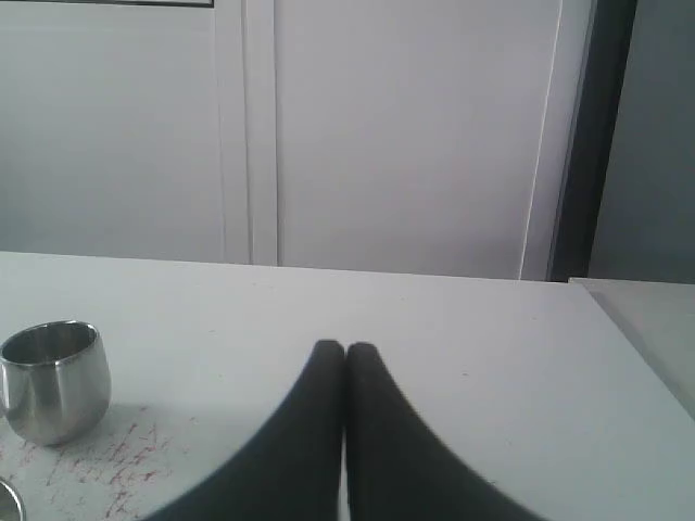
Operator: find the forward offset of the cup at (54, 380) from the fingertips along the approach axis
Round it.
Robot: 0.23 m
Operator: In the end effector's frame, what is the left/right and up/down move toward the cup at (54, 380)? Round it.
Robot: 0.21 m left and 0.16 m down
